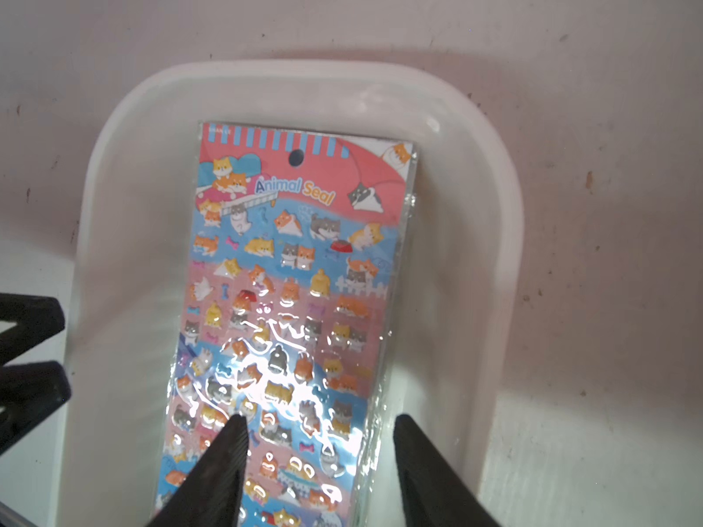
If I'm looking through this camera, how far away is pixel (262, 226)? 13.5 cm.
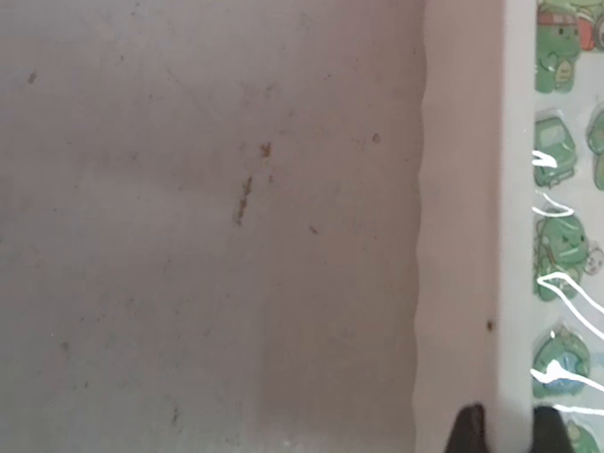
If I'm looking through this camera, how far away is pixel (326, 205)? 14.8 cm.
